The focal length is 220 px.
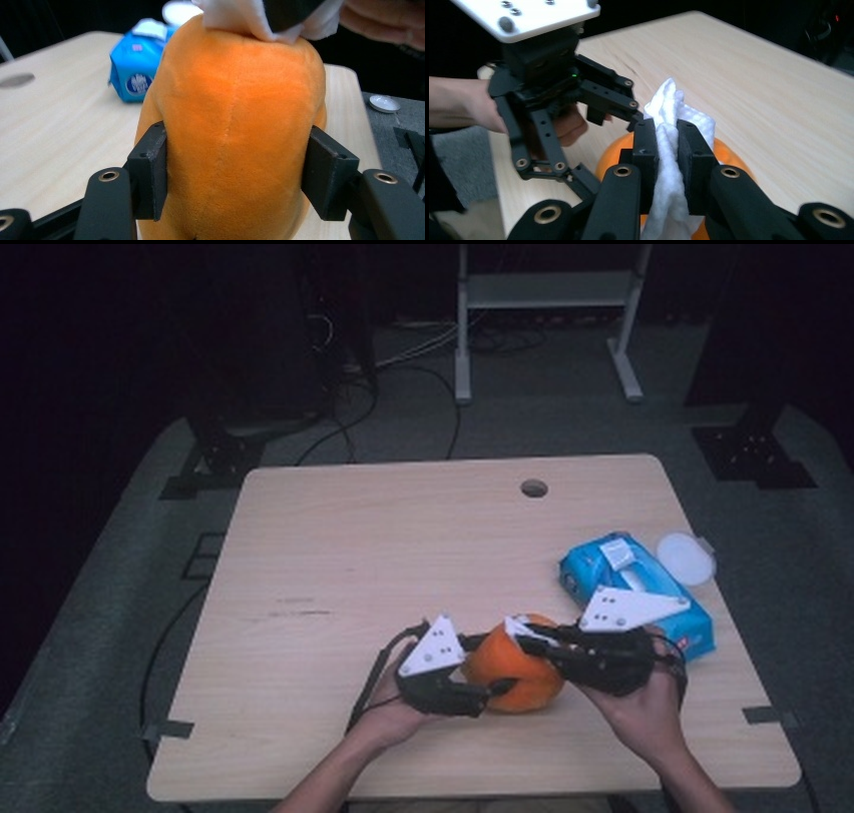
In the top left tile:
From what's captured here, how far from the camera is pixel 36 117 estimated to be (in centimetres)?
27.4

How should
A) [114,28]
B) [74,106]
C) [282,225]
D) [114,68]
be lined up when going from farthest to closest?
[114,28] > [74,106] > [114,68] > [282,225]

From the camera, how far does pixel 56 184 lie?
198mm

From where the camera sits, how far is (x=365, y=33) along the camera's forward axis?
154mm

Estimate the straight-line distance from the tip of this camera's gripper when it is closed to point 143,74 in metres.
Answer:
0.191

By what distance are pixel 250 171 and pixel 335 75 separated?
1.193 ft

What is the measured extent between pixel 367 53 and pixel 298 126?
1366 mm

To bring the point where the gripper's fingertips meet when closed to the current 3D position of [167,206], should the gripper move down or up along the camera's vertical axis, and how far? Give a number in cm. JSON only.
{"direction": "down", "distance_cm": 2.5}

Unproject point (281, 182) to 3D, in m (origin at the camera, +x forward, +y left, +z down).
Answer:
(0.073, -0.023, 0.021)

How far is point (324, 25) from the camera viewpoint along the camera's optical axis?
0.097 meters

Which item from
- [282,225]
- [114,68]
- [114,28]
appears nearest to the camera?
[282,225]

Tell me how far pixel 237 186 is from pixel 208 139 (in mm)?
18

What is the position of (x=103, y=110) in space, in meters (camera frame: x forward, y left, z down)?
(0.286, 0.143, -0.013)

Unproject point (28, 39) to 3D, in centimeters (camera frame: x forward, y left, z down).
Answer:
(169.8, 144.6, -63.6)

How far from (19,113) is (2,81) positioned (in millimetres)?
122

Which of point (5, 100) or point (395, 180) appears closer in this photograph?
point (395, 180)

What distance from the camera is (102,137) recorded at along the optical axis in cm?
24.7

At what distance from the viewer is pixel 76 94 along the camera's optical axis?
31.7cm

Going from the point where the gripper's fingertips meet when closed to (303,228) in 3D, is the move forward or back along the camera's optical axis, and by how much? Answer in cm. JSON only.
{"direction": "forward", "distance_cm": 5.4}

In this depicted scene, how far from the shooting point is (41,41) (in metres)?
1.752

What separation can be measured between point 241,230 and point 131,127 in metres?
0.217

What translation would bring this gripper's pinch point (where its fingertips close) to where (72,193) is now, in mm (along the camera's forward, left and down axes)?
(77, 134, 57)

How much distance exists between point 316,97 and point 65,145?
256 millimetres

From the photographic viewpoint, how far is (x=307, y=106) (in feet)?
0.241

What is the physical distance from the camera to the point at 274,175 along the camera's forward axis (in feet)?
0.234

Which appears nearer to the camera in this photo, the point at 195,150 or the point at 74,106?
the point at 195,150
